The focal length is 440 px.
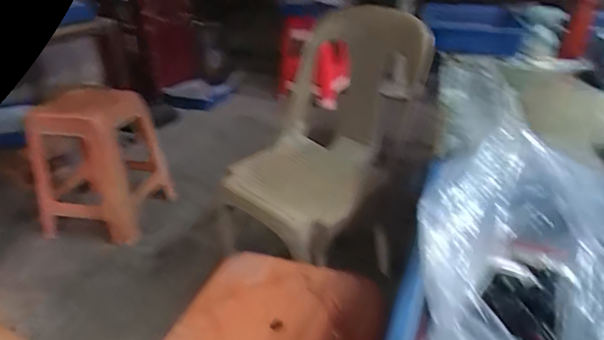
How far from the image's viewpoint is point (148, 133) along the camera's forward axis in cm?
170.9

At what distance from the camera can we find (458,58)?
4.131 feet

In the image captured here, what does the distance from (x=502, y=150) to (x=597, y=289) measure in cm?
11.9

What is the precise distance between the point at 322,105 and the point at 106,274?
1.68m

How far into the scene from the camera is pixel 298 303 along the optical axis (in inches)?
25.52

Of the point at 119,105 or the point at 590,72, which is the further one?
the point at 119,105

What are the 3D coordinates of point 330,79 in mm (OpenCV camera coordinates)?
(177, -557, 2711)

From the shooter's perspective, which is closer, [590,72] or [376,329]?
[376,329]

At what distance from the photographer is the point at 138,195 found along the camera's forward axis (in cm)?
171.0

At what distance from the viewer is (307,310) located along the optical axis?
2.085 feet

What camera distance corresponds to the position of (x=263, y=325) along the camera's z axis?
619mm

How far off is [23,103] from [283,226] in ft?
5.49

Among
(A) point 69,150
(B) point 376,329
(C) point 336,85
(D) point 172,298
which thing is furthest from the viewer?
(C) point 336,85

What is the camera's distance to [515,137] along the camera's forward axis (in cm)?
36.0

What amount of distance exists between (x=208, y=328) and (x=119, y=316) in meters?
0.88

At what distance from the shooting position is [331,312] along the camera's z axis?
0.63 meters

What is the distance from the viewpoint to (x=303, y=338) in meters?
0.60

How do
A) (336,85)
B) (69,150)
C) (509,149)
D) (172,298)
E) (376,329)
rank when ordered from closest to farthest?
(509,149) < (376,329) < (172,298) < (69,150) < (336,85)

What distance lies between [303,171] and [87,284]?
2.671ft

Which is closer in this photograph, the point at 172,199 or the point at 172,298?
the point at 172,298

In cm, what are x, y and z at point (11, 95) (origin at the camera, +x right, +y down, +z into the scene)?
(-132.4, -33.8, 199.7)

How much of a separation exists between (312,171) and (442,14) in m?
0.90

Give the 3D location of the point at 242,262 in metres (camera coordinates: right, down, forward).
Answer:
(-0.100, 0.155, 0.733)
